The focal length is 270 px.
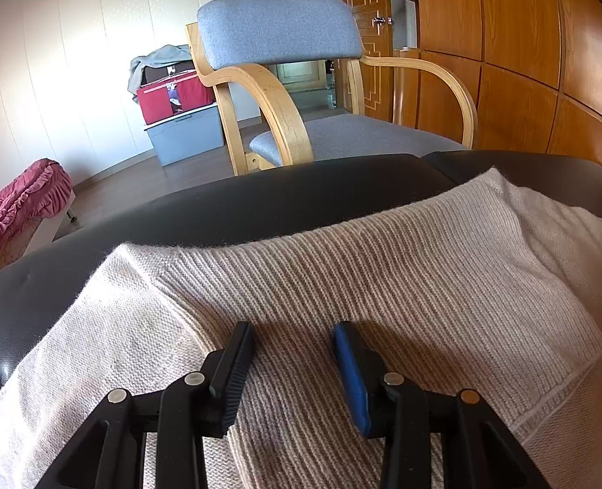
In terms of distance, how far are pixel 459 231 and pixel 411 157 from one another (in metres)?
0.18

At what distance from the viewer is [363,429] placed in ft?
0.20

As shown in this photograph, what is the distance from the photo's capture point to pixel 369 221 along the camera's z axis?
0.14 metres

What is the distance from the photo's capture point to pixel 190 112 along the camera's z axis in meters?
1.55

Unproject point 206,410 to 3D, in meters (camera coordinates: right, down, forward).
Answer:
(-0.028, 0.049, 0.063)

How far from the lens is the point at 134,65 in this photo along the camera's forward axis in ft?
4.22

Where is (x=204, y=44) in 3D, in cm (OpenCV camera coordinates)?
(-22.2, -47.8, 46.2)

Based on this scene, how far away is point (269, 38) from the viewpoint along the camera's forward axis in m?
0.52

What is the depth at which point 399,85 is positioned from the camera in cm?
131.9

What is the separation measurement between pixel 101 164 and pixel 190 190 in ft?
7.63

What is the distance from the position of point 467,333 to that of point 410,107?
1561 millimetres

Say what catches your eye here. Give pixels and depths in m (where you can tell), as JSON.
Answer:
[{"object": "grey storage box", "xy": [187, 138], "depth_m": 1.697}, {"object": "crumpled pink cloth", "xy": [10, 220]}, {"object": "chair", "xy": [282, 31], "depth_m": 0.521}]

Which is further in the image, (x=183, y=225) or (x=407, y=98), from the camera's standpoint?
(x=407, y=98)

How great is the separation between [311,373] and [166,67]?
195.5 cm

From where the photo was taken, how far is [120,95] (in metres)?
1.52

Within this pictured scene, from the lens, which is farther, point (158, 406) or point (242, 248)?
point (242, 248)

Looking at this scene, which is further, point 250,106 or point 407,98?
point 250,106

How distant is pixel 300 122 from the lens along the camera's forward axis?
307mm
